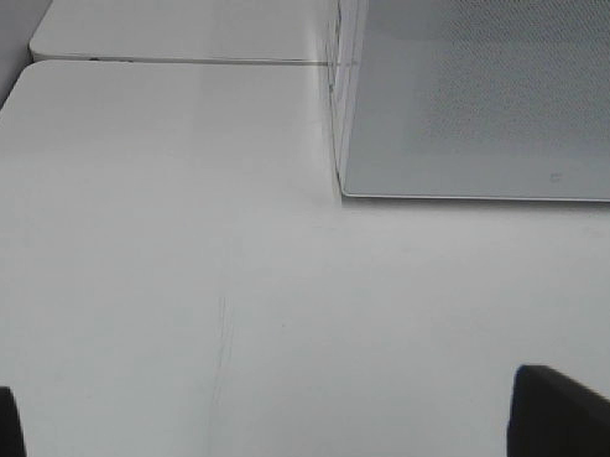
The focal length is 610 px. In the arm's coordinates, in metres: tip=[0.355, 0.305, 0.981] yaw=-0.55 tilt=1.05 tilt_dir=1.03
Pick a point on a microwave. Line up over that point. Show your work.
Microwave: pixel (494, 100)
Going straight down, the gripper lands: below the image
Offset right in the image ≈ 0.170 m
Offset up in the image ≈ 0.337 m
Image right, in the arm's axes = (cos(yaw), sin(yaw)) = (cos(-0.55), sin(-0.55)) = (0.853, -0.523)
Image up, in the arm's axes = (-sin(yaw), cos(yaw)) = (0.523, 0.853)
Move = offset right × image right + offset up × image up = 0.170 × (0.853, -0.523) + 0.337 × (0.523, 0.853) = (0.321, 0.199) m
Goal = tip + move = (0.355, 0.305) + (0.321, 0.199) = (0.676, 0.504) m
Distance to move = √(0.321² + 0.199²) = 0.378 m
Lined up to begin with (within 0.02 m)? 0.378 ≥ 0.02, so no
